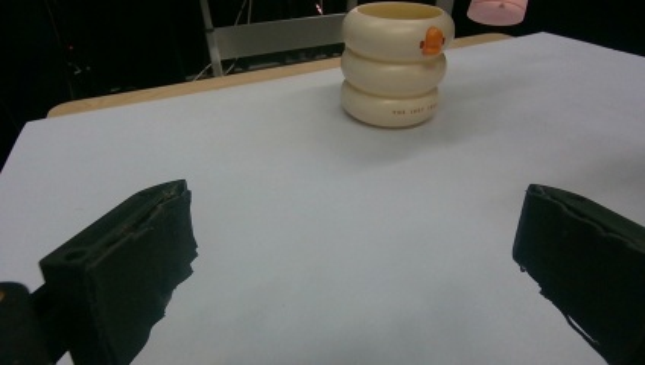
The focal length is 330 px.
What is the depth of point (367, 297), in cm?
18.3
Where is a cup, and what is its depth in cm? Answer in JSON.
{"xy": [397, 34], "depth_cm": 27.2}
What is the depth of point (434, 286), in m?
0.187
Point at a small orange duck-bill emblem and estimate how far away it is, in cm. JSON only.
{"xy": [431, 46], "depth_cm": 27.4}
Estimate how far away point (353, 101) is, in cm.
32.7
